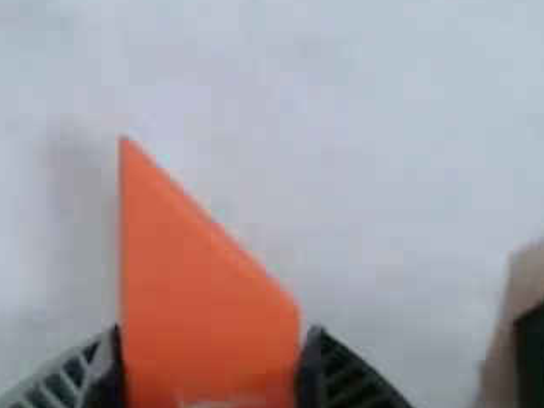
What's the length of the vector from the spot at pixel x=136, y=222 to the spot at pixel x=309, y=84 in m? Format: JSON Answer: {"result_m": 0.03}
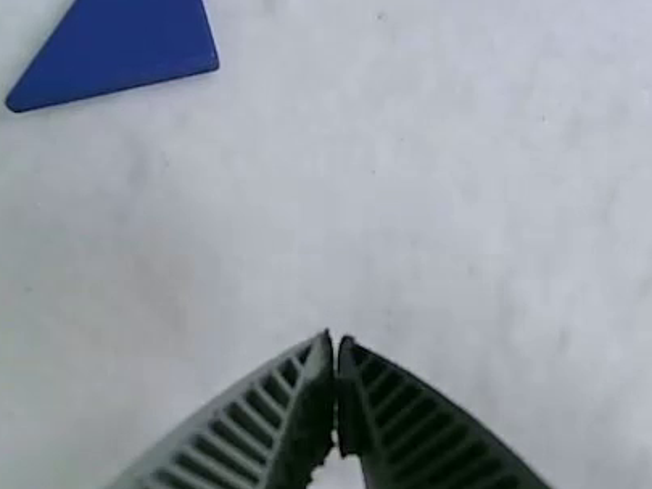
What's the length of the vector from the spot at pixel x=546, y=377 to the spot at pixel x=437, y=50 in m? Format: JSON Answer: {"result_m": 0.09}
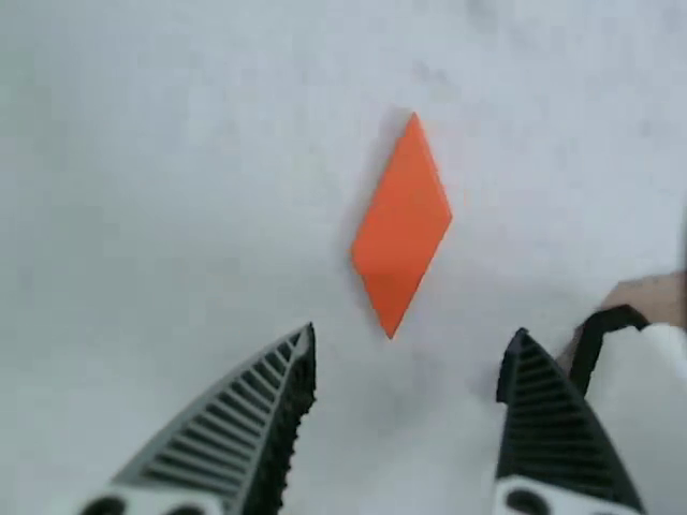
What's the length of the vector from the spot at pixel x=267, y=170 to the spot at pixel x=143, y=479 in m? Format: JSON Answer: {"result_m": 0.10}
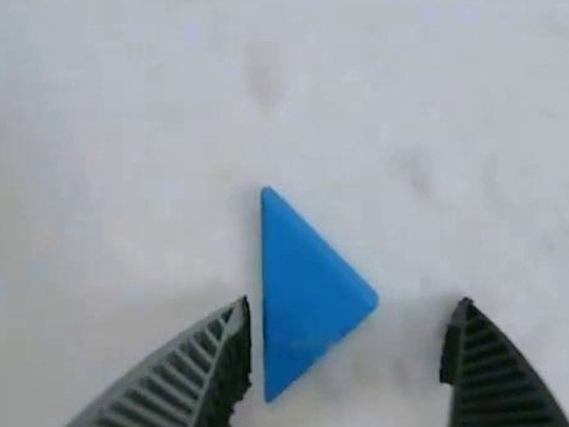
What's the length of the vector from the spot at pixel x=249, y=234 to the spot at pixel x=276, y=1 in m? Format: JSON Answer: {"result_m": 0.05}
